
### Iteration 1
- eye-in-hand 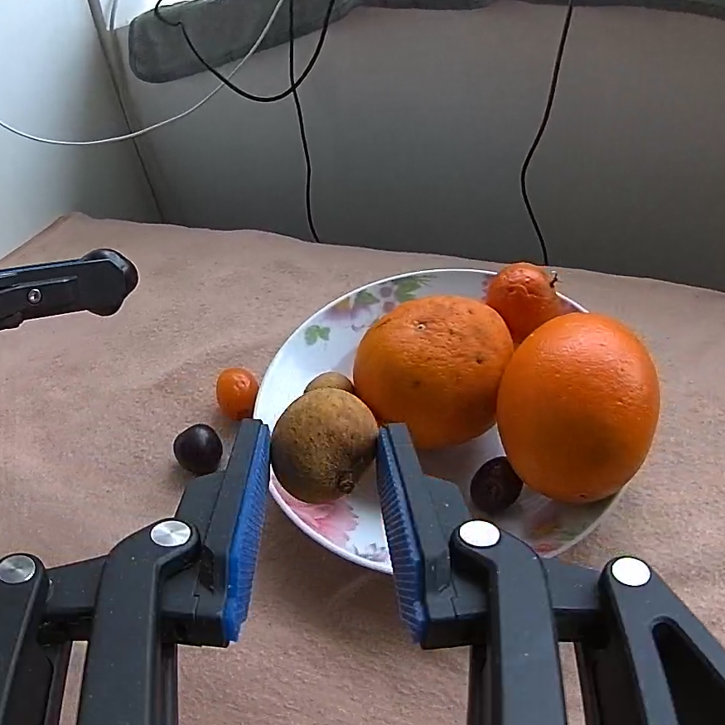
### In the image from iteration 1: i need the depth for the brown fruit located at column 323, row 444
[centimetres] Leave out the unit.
11.5


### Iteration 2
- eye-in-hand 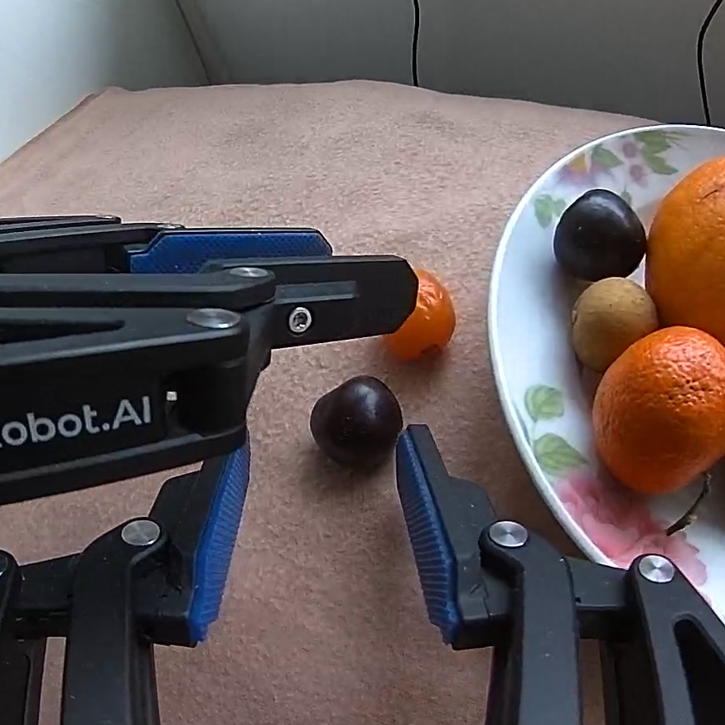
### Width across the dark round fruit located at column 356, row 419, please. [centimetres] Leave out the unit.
2.5

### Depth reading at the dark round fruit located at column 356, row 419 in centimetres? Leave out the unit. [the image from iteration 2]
13.1

